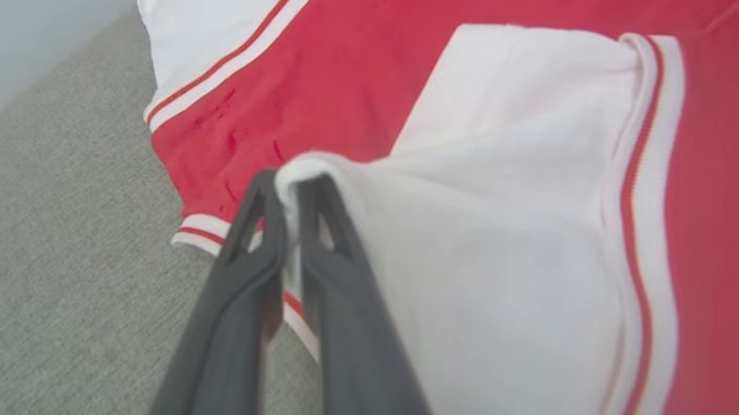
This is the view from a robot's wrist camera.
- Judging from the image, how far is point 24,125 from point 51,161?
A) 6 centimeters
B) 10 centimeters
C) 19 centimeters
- A
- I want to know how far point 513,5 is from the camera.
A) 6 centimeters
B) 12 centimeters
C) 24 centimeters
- C
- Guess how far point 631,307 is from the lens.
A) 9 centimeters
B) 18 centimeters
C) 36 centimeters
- B
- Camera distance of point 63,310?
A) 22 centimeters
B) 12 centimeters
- A
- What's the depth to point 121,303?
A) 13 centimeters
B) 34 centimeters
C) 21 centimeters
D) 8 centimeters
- C
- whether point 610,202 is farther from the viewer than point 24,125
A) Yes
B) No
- B
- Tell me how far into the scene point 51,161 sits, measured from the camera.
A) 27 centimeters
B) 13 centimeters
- A
